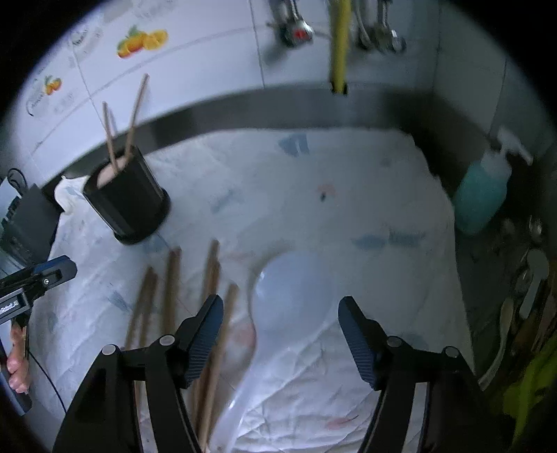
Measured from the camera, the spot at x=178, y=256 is 24 centimeters away.
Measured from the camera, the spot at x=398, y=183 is 26 centimeters away.
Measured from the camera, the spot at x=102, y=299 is 22 centimeters away.
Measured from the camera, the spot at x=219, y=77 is 26 centimeters away.
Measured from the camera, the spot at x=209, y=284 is 21 centimeters away.
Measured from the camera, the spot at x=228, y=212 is 28 centimeters away.
